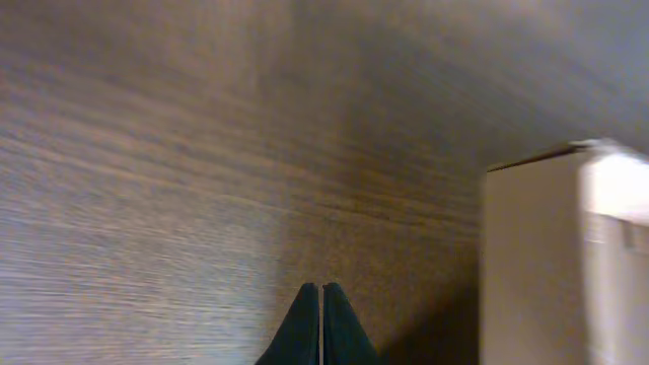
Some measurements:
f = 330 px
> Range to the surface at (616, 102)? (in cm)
roughly 26.3 cm
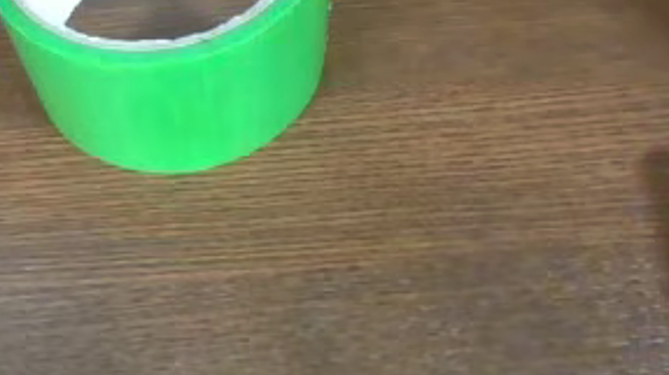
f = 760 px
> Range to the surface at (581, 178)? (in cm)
roughly 21.4 cm
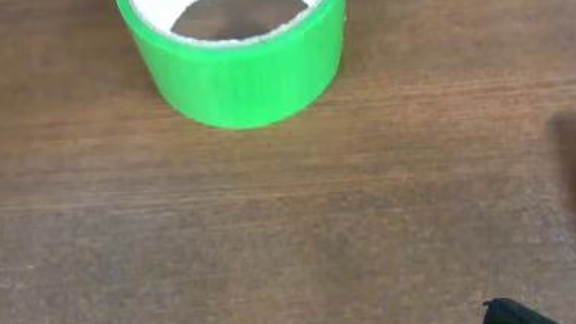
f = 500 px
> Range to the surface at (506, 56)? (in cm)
roughly 22.1 cm
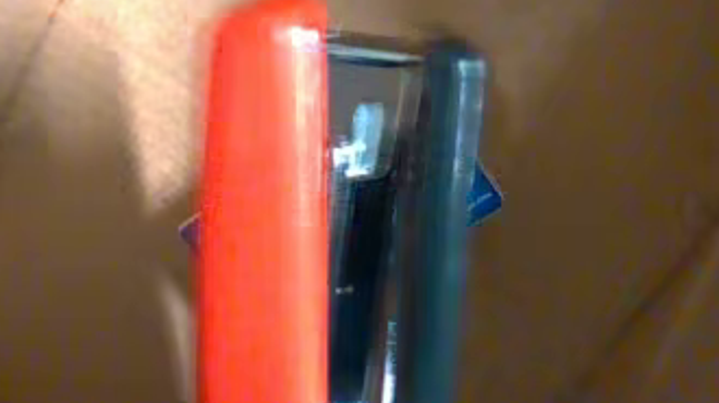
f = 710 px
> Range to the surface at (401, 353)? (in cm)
roughly 8.0 cm
